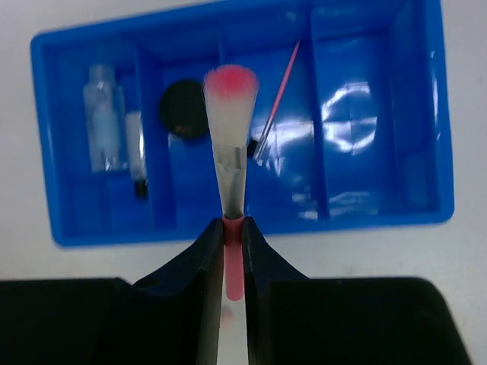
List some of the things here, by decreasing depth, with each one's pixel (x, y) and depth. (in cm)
thin pink brush: [260, 145], 32.3 cm
clear plastic bottle: [103, 99], 31.3 cm
blue plastic tray: [360, 137], 31.0 cm
round black container: [182, 107], 30.4 cm

